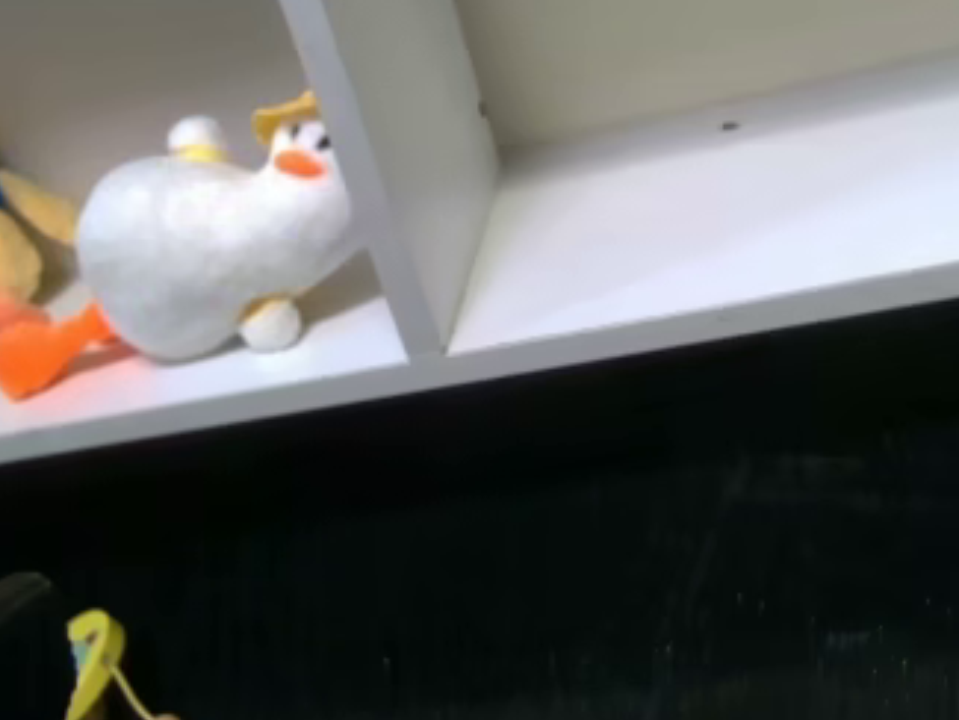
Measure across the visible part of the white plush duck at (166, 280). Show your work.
Physical span ~ 7.5 cm
Endpoints: (140, 159), (184, 358)
Span in the image = sqrt((184 - 140)**2 + (358 - 159)**2) = 204 px
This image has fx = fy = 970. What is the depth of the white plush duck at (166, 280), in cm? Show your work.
Depth = focal length * physical span / span in the image = 970 * 7.5 / 204 = 35.7 cm
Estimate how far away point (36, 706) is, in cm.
9.0
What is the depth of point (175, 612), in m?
0.385
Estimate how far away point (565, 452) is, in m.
0.409
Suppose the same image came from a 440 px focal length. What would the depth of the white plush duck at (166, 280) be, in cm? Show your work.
Depth = focal length * physical span / span in the image = 440 * 7.5 / 204 = 16.2 cm
